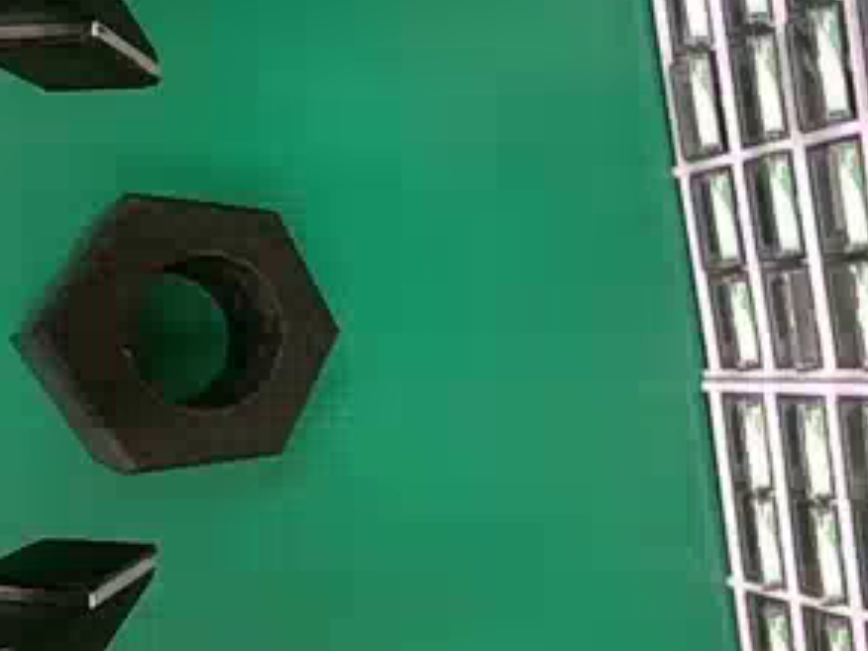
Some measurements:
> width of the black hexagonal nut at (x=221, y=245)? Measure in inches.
Around 3.4 in.
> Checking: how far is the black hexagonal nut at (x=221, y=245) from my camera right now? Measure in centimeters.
Around 21.2 cm.
